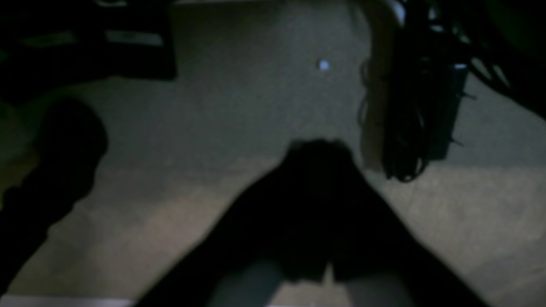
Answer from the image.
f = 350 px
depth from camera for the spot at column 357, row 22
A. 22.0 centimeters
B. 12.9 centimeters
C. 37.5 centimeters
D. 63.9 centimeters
C. 37.5 centimeters
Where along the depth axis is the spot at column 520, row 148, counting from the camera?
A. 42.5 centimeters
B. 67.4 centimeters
A. 42.5 centimeters
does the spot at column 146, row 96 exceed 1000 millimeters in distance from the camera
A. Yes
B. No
B. No
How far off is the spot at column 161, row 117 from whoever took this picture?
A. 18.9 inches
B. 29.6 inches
A. 18.9 inches
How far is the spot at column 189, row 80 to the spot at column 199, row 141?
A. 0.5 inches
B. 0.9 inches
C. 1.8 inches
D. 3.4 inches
D. 3.4 inches
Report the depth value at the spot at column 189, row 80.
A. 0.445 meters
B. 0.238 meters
A. 0.445 meters
